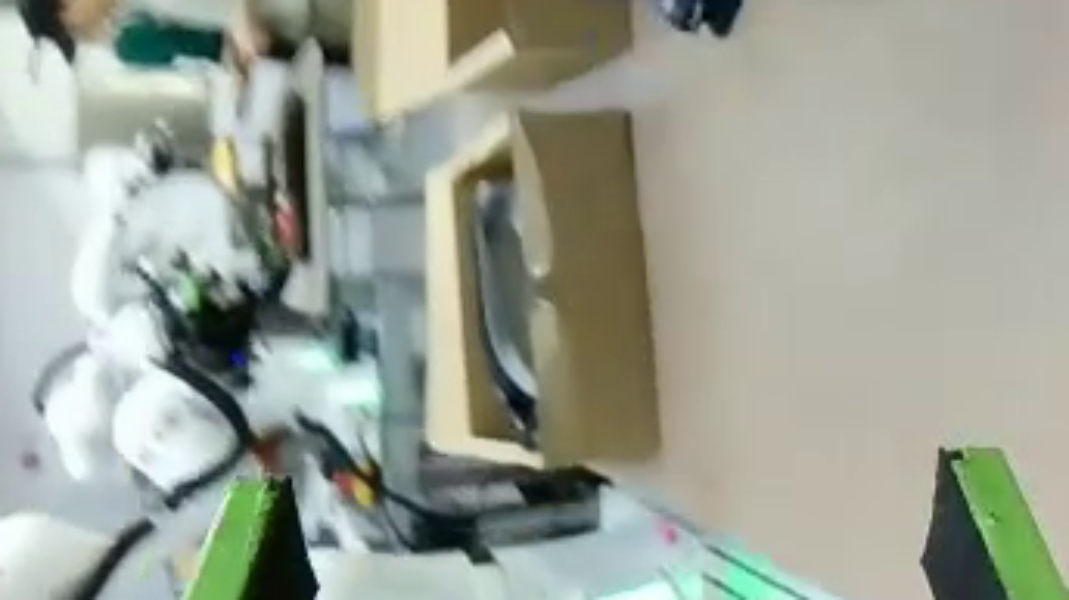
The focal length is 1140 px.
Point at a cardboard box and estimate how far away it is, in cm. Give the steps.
Location: (570, 163)
Edges: (542, 116), (542, 464)
Apparent size = 464 - 116 = 348 px
Real size ≈ 23.0 cm
Distance from the camera = focal length · real size / apparent size = 1140 · 23.0 / 348 = 75.3 cm
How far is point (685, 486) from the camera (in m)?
0.717
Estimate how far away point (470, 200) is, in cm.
92.5
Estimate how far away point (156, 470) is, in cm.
118.6
